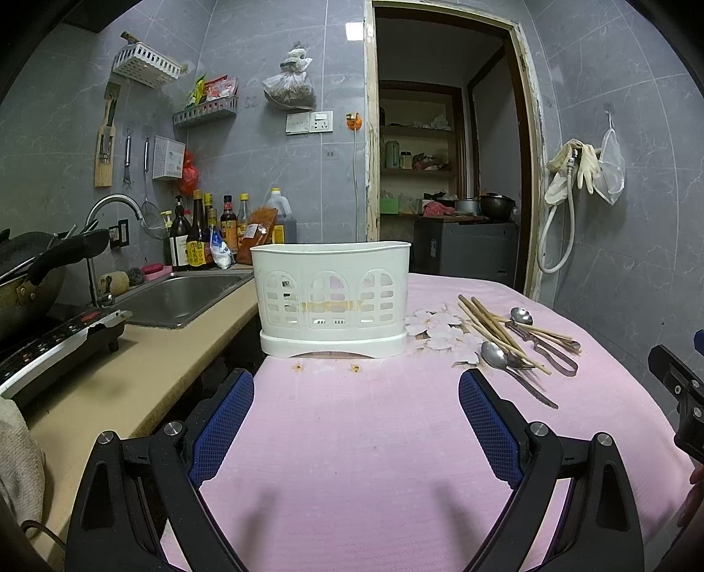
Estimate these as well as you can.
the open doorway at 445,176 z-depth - 207 centimeters
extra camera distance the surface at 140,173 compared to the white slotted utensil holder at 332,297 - 33 centimeters
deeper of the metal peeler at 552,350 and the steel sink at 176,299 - The steel sink
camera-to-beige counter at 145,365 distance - 26 centimeters
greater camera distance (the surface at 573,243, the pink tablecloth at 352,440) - The surface at 573,243
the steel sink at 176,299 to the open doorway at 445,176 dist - 217 centimeters
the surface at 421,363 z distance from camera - 29 centimeters
